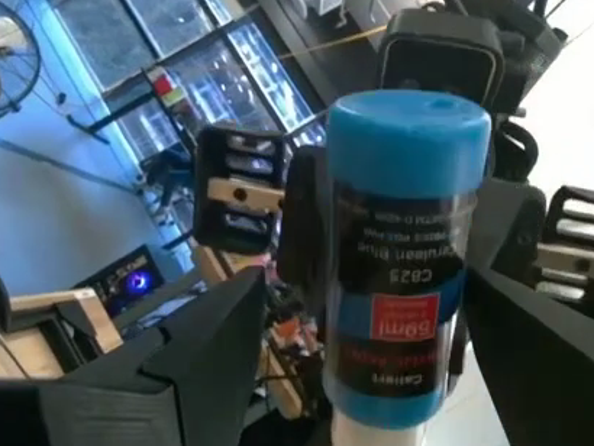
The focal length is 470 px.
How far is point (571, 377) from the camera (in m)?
0.069
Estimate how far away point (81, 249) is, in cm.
269.5
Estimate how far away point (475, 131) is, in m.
0.086
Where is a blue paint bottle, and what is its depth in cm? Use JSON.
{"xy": [407, 141], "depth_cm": 8.2}
